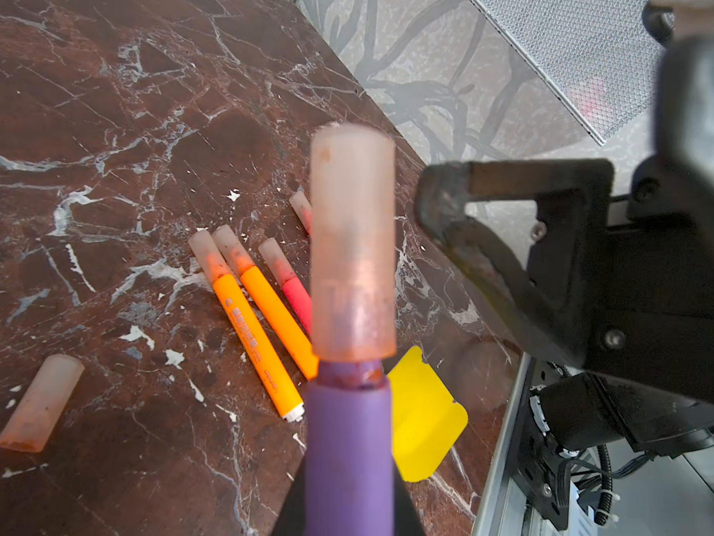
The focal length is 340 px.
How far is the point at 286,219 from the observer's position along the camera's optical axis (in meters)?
0.316

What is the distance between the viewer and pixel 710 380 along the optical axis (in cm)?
9.0

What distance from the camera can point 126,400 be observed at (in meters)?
0.172

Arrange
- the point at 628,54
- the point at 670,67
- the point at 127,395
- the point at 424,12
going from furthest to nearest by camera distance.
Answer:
1. the point at 424,12
2. the point at 628,54
3. the point at 127,395
4. the point at 670,67

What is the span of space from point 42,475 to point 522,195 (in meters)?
0.212

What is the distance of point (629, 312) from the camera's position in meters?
0.111

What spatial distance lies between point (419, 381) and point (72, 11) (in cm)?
41.5

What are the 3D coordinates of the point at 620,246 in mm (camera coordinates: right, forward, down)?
(92, 122, -7)

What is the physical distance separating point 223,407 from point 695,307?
8.24 inches

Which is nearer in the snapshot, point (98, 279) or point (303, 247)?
point (98, 279)

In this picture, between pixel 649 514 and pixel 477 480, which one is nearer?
pixel 477 480

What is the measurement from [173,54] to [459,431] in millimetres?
423

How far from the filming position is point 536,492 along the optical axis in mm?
303

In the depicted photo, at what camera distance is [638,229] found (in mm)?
118

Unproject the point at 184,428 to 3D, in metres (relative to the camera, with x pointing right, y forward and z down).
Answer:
(-0.092, 0.180, 0.080)

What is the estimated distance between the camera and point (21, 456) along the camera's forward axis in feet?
0.459

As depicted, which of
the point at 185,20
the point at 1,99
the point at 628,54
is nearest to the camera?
the point at 1,99

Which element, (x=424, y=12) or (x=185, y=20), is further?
(x=424, y=12)

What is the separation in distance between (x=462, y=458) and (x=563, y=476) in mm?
129

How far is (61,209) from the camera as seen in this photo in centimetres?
20.2

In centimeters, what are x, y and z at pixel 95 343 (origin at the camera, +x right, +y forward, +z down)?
(-13.7, 17.6, 3.7)

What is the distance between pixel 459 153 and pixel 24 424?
0.661 m

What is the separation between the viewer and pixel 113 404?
167 mm
